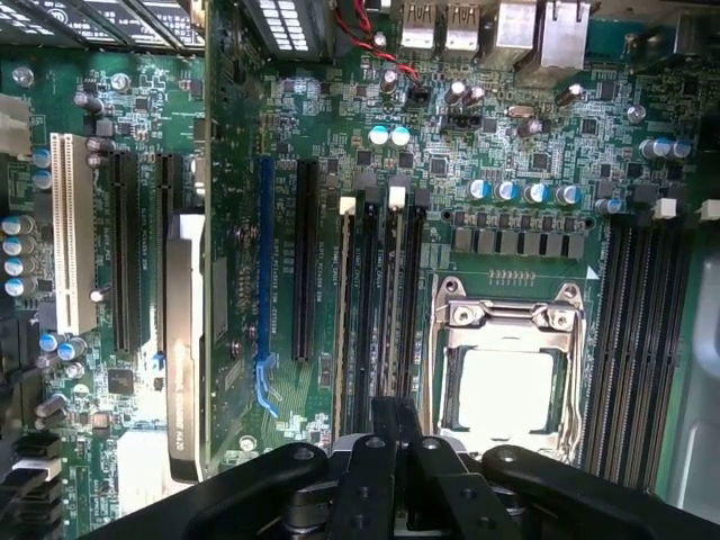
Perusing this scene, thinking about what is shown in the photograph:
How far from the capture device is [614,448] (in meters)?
0.22

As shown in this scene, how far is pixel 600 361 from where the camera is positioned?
207mm

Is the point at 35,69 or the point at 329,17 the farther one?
the point at 35,69

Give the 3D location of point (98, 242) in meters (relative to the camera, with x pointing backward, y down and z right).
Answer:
(-0.200, -0.015, -0.119)

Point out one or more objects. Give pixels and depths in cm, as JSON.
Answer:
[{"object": "CPU socket", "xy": [507, 372], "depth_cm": 20.4}]

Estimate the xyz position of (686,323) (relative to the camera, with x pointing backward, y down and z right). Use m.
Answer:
(-0.210, 0.023, 0.157)

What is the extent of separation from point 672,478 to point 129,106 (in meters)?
0.31

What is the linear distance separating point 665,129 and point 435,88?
0.11m

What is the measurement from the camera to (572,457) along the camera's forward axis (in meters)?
0.21

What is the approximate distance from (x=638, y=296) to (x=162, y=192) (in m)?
0.22

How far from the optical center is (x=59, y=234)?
0.609 ft

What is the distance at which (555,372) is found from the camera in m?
0.21

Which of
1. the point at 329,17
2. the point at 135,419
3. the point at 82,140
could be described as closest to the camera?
the point at 329,17

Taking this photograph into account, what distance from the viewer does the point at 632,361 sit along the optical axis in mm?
211

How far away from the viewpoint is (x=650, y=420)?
0.706 feet

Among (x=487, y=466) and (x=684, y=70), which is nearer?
(x=487, y=466)

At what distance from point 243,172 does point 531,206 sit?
0.417ft

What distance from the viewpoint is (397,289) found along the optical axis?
20.2 cm
